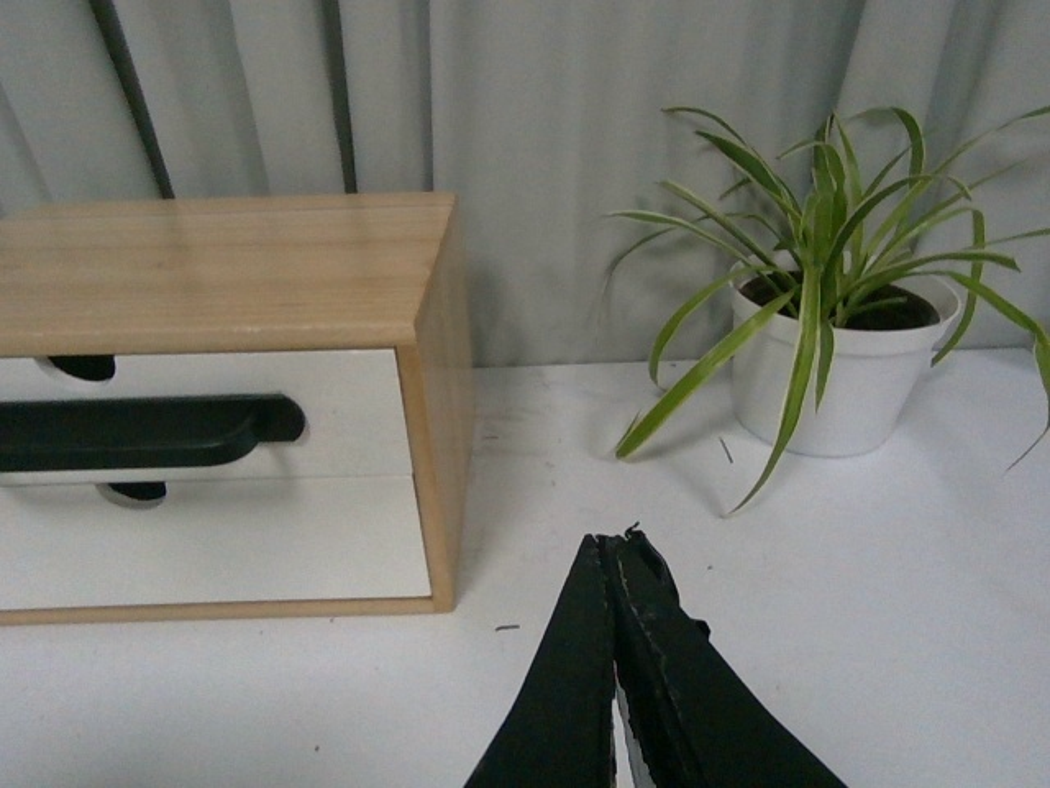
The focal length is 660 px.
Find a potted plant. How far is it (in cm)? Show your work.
Position in the image: (829, 278)
Edge pixels: (830, 115), (830, 453)
Size in the image = 453 - 115 = 338 px
Physical size ≈ 28.2 cm
Distance from the camera = focal length * physical size / size in the image = 660 * 28.2 / 338 = 55.1 cm
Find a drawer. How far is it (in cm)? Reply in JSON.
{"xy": [345, 389], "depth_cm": 32.8}
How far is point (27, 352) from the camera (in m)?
0.319
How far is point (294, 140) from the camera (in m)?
0.531
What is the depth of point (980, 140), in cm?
53.4
